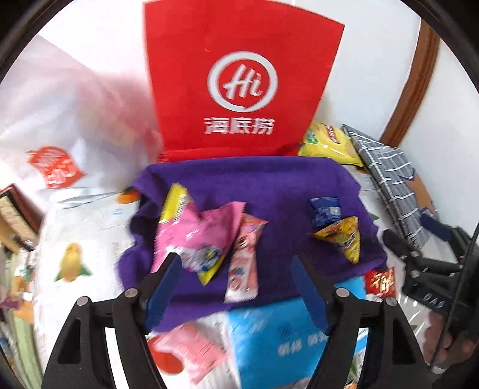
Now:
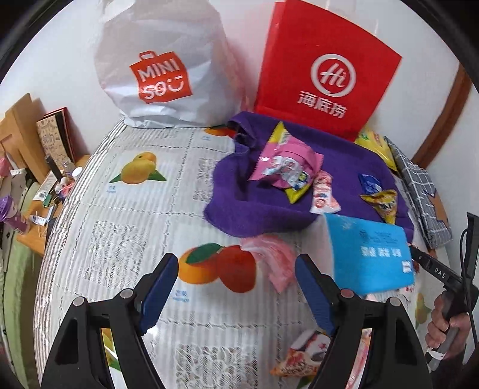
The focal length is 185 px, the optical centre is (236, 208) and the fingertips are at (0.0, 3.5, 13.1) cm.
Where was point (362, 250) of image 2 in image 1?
[281, 349]
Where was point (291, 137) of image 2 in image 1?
[184, 210]
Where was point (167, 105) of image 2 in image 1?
[74, 187]
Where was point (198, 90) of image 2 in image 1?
[89, 167]
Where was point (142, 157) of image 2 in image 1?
[71, 249]
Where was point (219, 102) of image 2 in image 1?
[116, 168]
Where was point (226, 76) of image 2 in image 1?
[110, 140]
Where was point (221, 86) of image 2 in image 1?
[110, 152]
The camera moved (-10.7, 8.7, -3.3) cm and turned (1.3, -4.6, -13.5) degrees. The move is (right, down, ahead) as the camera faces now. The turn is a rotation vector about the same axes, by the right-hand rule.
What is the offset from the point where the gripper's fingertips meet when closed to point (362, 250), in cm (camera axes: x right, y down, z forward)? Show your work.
Match in image 1: (281, 349)
Lens distortion: too large to triangulate
Depth by eye ≈ 14.7 cm
Right of the camera ≈ 12.4 cm
Down from the camera ≈ 4.1 cm
From the fingertips = (right, down, depth) − fingertips = (12.4, 4.1, 14.7) − (0.0, 3.5, 13.1) = (12.4, 0.6, 1.6) cm
Between the fingers? no
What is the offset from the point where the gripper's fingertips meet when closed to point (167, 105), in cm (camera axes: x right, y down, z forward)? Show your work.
Match in image 1: (74, 187)
Lens distortion: too large to triangulate
Depth by eye ≈ 25.1 cm
Right of the camera ≈ -11.2 cm
Down from the camera ≈ -16.7 cm
From the fingertips = (right, down, depth) − fingertips = (-11.2, -16.7, 25.1) − (0.0, 3.5, 13.1) = (-11.2, -20.2, 12.0) cm
Between the fingers? no
